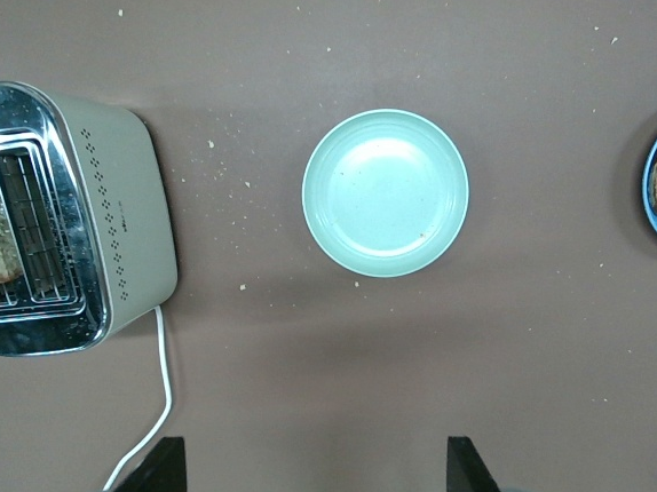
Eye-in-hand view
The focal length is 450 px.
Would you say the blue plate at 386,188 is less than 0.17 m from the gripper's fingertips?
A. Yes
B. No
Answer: B.
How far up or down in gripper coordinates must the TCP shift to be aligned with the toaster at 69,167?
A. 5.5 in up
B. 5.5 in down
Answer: A.
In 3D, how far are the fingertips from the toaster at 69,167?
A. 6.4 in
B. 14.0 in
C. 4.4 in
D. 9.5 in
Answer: B.
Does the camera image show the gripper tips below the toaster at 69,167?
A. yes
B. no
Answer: A.
